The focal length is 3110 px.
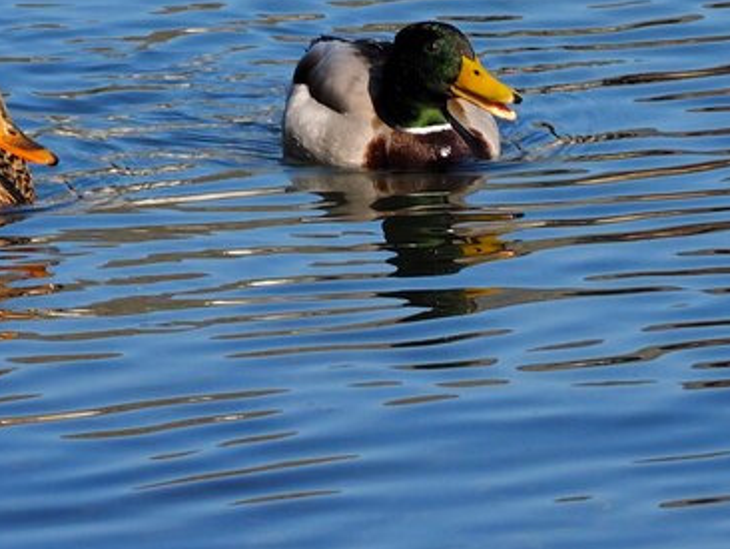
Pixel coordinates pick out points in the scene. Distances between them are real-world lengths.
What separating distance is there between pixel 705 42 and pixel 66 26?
11.3ft

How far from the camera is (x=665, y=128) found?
566 inches

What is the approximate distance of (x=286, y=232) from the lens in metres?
12.9

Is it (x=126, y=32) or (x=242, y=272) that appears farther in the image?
(x=126, y=32)

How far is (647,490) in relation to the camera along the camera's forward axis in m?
9.08

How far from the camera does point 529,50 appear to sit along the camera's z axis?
52.5 ft

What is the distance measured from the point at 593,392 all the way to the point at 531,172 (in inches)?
165

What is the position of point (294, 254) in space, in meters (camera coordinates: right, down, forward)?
(-0.28, -0.08, 12.41)

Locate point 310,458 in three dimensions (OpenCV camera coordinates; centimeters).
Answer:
(-17, 56, 950)

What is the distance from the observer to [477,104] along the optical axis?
14.8m

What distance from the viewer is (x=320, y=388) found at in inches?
406

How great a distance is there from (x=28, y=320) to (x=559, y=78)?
15.7 feet

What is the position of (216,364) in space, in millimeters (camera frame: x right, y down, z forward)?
(-508, 307, 10644)

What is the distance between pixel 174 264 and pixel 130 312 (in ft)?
2.63

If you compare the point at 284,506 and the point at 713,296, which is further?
the point at 713,296

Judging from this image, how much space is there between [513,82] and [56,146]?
7.96 feet

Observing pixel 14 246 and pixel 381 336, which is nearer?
pixel 381 336

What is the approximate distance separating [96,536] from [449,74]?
6.50m

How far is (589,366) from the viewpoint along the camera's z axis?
412 inches

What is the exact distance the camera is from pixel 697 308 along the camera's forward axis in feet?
36.7

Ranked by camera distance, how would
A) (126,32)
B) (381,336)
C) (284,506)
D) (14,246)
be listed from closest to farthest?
1. (284,506)
2. (381,336)
3. (14,246)
4. (126,32)

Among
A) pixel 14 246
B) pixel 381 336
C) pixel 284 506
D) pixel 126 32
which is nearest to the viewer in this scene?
pixel 284 506
